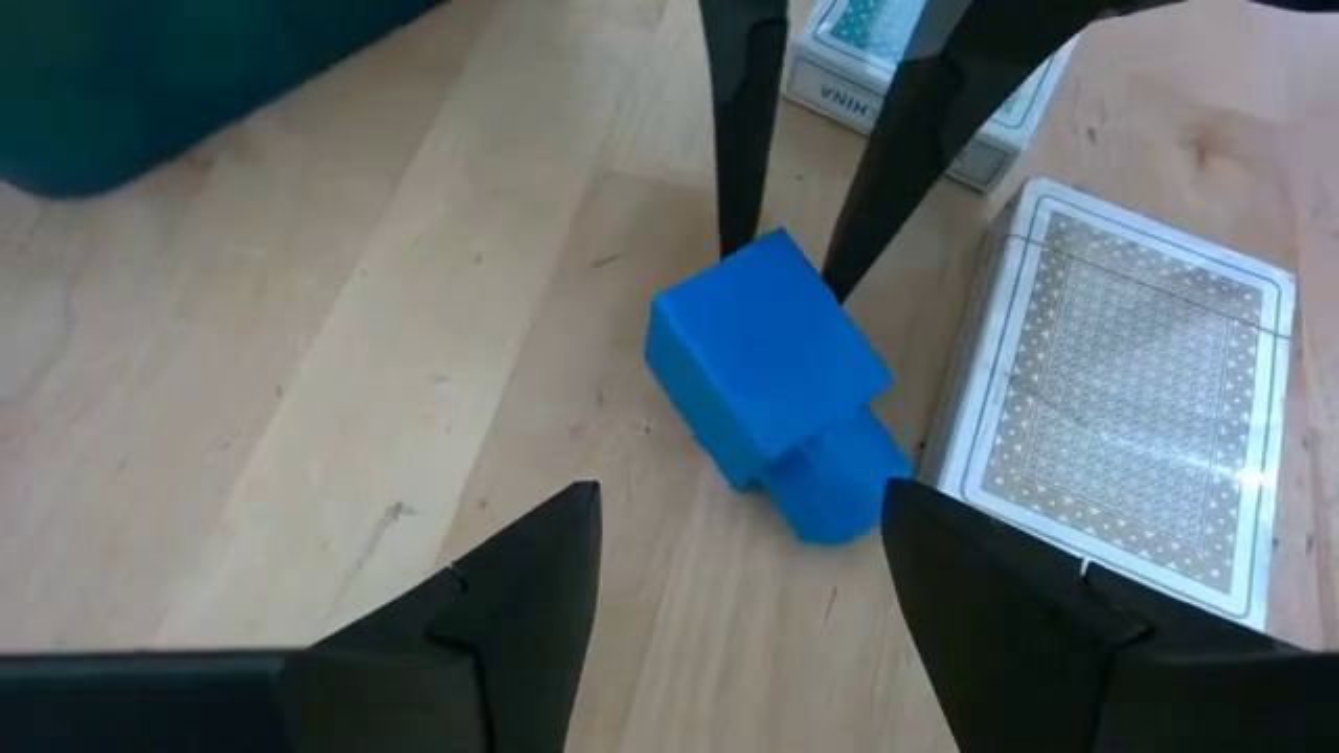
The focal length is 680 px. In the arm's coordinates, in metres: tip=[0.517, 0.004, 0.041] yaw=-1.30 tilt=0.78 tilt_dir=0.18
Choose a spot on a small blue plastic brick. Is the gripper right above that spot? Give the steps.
Small blue plastic brick: pixel (768, 369)
Spot straight below the gripper: (707, 548)
Offset right in the picture: about 0.007 m
Offset up in the picture: about 0.026 m
Picture right, in the arm's axes = (cos(yaw), sin(yaw)) = (cos(-1.30), sin(-1.30)) = (0.267, -0.964)
Picture up, in the arm's axes = (-sin(yaw), cos(yaw)) = (0.964, 0.267)
Move = offset right * picture right + offset up * picture up = 0.007 * (0.267, -0.964) + 0.026 * (0.964, 0.267) = (0.027, 0.000) m
New position = tip + move = (0.517, 0.004) + (0.027, 0.000) = (0.544, 0.004) m
Length of the move = sqrt(0.027^2 + 0.000^2) = 0.027 m
Lined up (within 0.02 m)? 0.027 >= 0.02, so no
